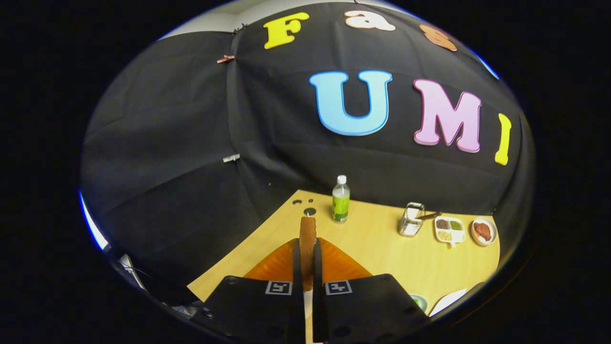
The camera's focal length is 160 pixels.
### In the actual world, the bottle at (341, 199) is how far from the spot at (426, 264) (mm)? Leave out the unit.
418

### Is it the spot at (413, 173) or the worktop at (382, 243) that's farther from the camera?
spot at (413, 173)

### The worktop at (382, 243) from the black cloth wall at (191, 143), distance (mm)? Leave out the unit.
950

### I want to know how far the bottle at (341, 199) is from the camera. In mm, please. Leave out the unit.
540

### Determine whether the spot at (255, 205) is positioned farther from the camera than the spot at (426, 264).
Yes.

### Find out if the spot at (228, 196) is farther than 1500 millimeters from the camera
No.

